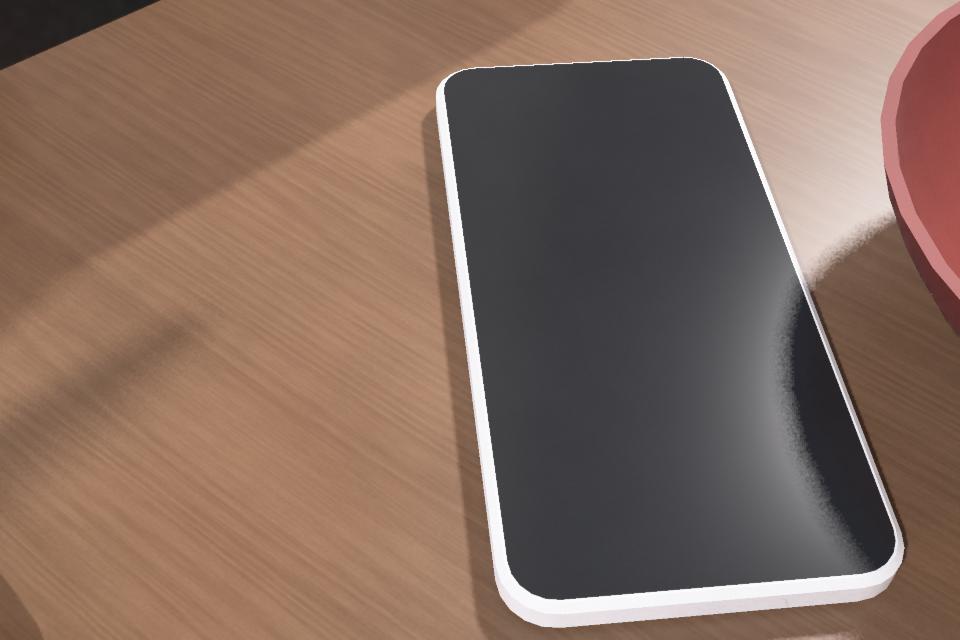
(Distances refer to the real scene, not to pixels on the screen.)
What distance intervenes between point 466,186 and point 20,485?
118 mm

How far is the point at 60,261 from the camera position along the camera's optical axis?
28.2cm

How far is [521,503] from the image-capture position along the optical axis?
0.757ft

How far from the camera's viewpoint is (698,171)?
0.963ft

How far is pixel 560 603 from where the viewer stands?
0.713ft

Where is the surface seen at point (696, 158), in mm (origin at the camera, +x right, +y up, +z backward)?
(52, 39, -297)

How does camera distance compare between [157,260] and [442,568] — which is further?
[157,260]

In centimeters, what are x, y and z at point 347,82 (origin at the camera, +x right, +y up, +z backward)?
(-3.5, 6.3, -32.7)

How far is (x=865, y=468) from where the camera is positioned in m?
0.237

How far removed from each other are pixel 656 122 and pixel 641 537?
0.120 meters

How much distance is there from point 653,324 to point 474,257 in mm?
43

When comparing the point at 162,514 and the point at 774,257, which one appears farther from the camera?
the point at 774,257

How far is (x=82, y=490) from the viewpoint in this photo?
241 mm

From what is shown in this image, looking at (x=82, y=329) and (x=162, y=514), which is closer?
(x=162, y=514)

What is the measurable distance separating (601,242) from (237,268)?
3.28 inches

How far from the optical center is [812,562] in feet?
0.732

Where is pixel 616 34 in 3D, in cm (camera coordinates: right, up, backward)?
(3.8, 8.0, -34.3)

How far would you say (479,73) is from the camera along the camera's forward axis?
12.50 inches

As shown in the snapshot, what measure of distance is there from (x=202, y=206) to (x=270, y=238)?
2.0 cm

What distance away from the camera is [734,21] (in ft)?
1.143

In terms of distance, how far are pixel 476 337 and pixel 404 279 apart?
3.0cm
